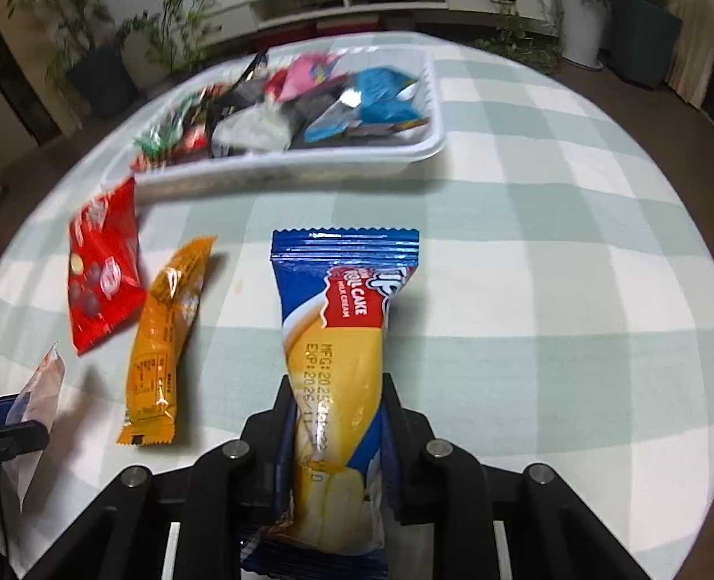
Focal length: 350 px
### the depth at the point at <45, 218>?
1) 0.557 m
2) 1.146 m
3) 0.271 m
3

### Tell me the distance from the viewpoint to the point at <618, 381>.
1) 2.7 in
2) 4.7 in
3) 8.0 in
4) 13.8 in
2

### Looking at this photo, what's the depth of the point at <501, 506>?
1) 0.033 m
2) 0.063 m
2

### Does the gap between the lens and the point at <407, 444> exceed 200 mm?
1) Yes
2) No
2

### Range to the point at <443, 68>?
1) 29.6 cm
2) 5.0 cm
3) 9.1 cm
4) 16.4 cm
1

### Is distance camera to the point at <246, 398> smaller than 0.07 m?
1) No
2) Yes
1

